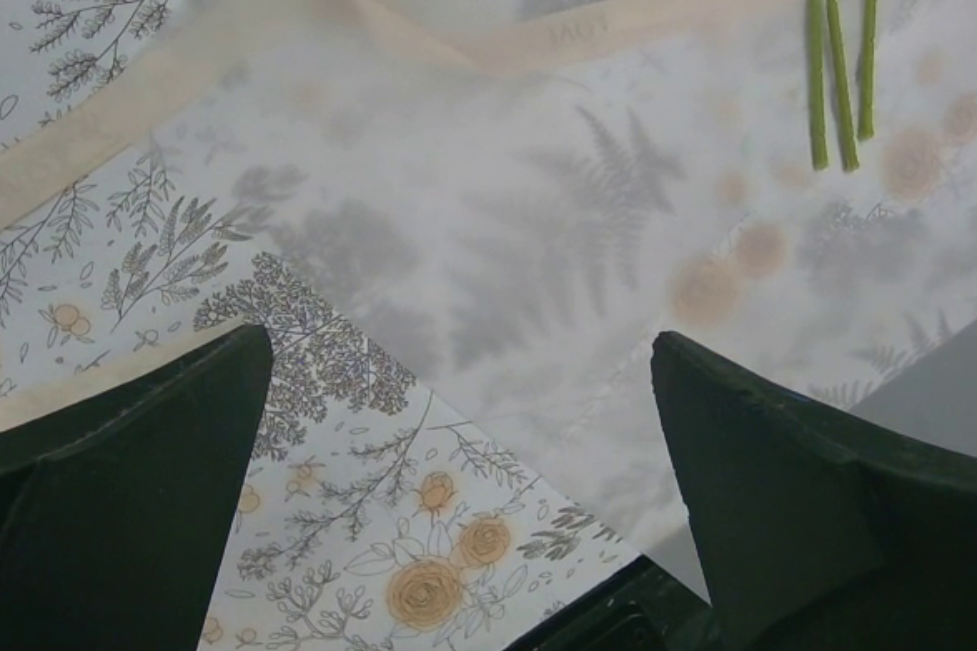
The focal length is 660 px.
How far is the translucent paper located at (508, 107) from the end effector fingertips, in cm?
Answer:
Looks like 19.4 cm.
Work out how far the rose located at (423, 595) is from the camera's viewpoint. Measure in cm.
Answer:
33.9 cm, roughly.
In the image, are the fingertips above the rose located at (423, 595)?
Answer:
Yes.
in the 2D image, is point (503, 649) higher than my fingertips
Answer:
No.
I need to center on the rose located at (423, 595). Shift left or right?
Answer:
Left for the rose located at (423, 595).
